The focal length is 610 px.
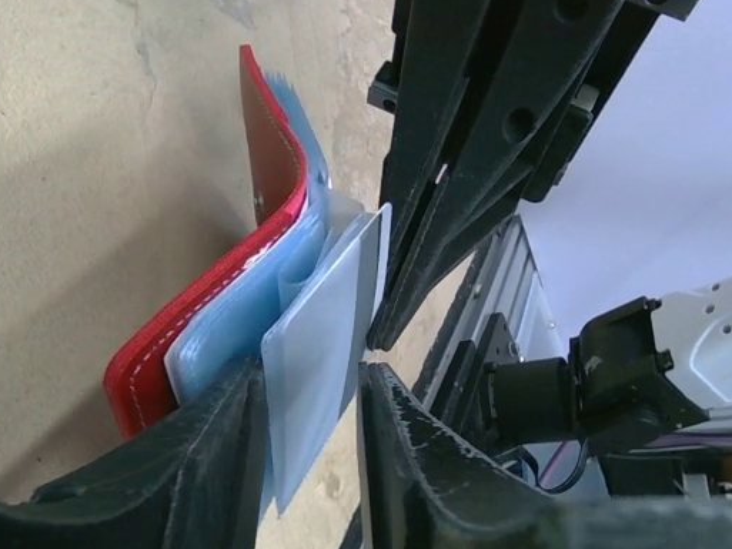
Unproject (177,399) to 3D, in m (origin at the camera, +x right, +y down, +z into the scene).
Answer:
(-0.038, 0.025, 0.123)

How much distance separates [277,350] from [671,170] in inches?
24.58

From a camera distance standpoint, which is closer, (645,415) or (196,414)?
(196,414)

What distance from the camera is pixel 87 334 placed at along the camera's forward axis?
0.19 meters

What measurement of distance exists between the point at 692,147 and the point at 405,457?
2.131ft

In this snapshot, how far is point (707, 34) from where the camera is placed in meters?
0.58

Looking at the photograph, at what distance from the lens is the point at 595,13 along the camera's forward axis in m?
0.15

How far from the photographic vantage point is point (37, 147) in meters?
0.19

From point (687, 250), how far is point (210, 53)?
0.59 metres

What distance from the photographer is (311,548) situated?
0.27 m

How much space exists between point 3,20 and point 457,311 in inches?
15.02

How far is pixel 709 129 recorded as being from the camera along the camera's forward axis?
0.61 metres

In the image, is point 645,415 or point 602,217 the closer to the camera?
point 645,415

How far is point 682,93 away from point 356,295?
1.867 ft

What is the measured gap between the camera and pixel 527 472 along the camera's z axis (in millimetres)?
460

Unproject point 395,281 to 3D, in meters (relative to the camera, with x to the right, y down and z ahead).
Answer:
(0.009, 0.002, 0.192)

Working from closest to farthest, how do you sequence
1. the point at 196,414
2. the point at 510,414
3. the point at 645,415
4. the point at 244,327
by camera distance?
the point at 196,414, the point at 244,327, the point at 645,415, the point at 510,414

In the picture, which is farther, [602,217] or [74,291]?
[602,217]

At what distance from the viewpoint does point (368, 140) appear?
414 millimetres

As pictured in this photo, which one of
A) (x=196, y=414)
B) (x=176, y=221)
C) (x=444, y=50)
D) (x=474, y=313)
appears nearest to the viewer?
(x=196, y=414)

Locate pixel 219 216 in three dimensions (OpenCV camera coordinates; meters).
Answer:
(-0.063, -0.025, 0.262)

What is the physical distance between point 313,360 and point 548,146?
0.364 feet

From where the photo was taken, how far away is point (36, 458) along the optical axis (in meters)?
0.17
